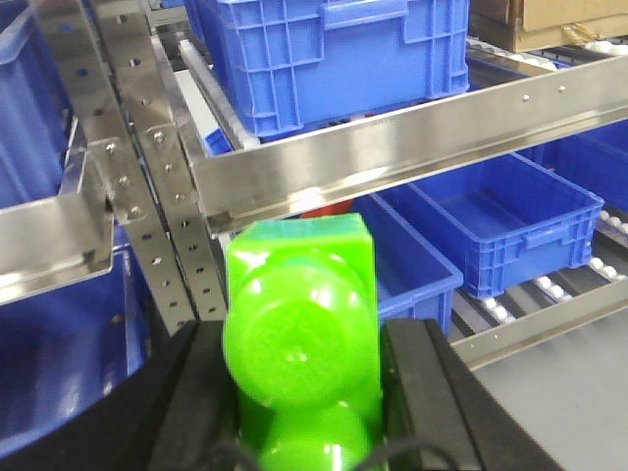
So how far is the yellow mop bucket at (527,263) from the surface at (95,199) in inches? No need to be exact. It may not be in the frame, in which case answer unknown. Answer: unknown
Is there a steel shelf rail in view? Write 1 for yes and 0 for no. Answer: 1
